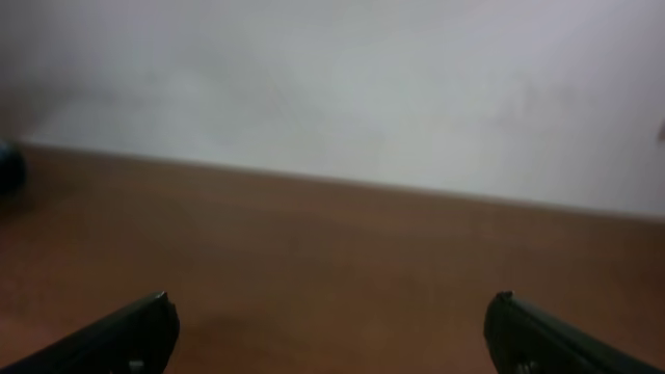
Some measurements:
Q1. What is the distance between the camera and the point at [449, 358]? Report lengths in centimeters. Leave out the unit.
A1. 30.0

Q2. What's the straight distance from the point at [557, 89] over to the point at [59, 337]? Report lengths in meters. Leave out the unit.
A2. 0.691

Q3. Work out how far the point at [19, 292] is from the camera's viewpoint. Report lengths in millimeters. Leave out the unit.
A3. 364

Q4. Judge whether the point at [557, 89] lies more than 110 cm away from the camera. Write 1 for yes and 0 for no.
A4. 0

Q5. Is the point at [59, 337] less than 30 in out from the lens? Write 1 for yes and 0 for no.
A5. 1

